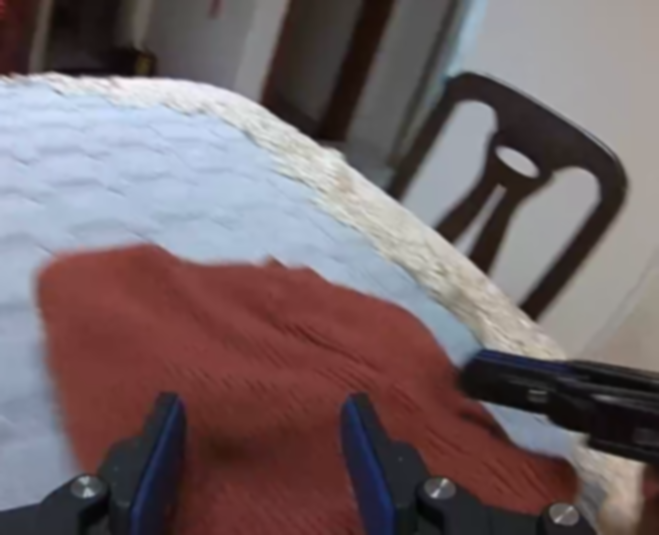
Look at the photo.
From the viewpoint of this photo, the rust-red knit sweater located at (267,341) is 0.18 m away.
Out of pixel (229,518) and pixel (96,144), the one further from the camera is pixel (96,144).
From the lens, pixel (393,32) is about 2.64 m away.
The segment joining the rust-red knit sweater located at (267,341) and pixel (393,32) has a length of 2.98 m.
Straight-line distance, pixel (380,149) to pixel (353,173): 2.70 m.
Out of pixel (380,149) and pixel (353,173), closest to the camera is pixel (353,173).
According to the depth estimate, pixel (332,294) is 0.22 m from the camera.
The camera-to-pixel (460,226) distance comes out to 0.76 m.
